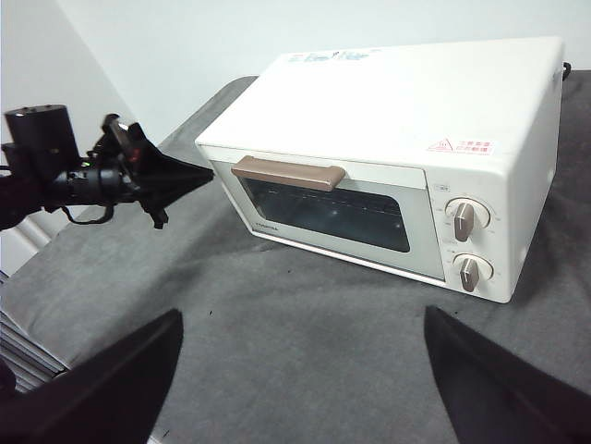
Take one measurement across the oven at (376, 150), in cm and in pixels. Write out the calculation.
Actual span ≈ 27.0 cm
Edge pixels: (347, 260), (405, 46)
Apparent span = √((405 - 347)² + (260 - 46)²) = 222 px
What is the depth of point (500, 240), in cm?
36.1
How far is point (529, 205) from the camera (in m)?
0.408
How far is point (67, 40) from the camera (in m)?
1.320
